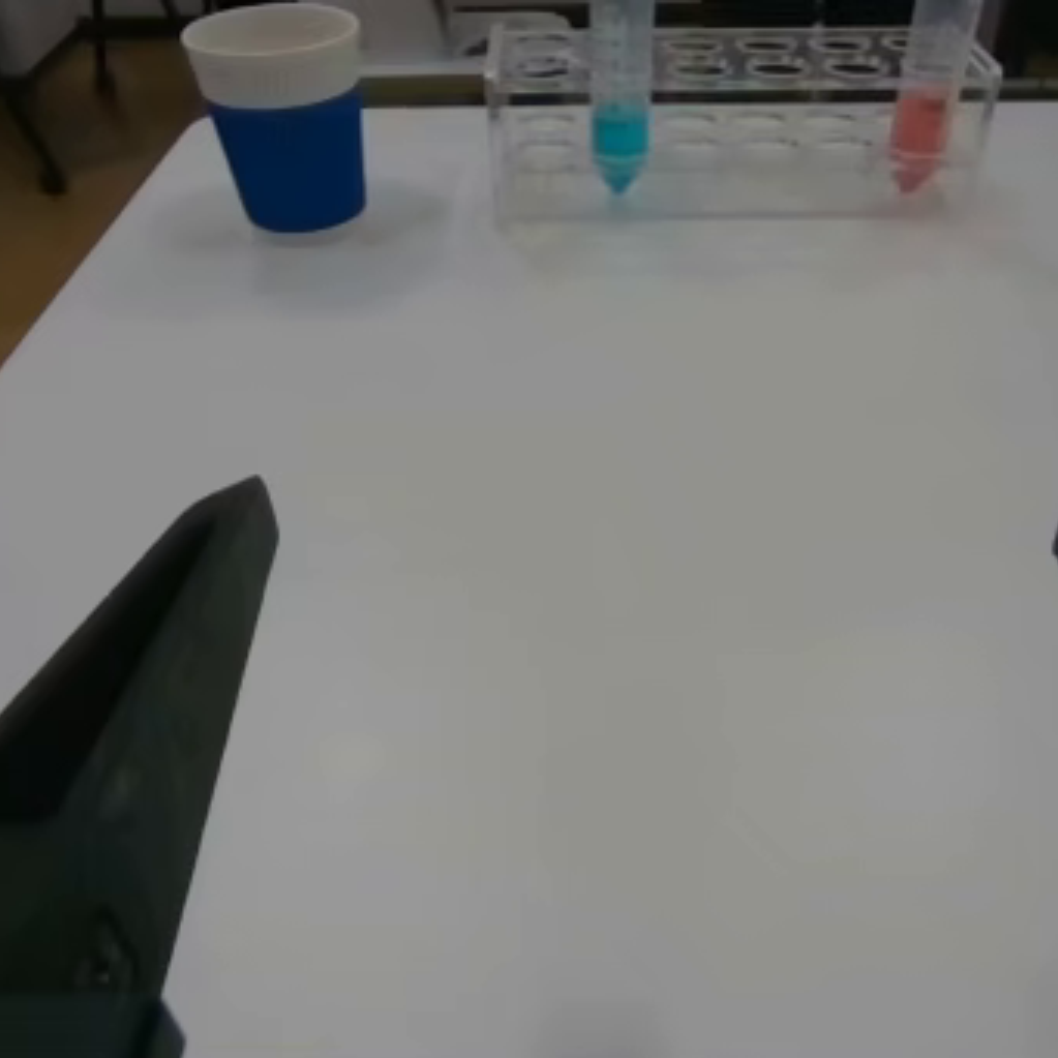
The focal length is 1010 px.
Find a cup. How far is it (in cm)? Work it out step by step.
Location: (299, 172)
Edge pixels: (215, 121), (358, 115)
Apparent span = sqrt((358 - 215)**2 + (121 - 115)**2) = 143 px
Real span ~ 6.2 cm
Distance from the camera = focal length * real span / apparent span = 1010 * 6.2 / 143 = 43.8 cm
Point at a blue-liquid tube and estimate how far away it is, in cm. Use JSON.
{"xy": [622, 128], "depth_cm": 47.1}
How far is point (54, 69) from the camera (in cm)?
284.4
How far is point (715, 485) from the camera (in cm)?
35.3
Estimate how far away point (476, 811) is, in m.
0.26
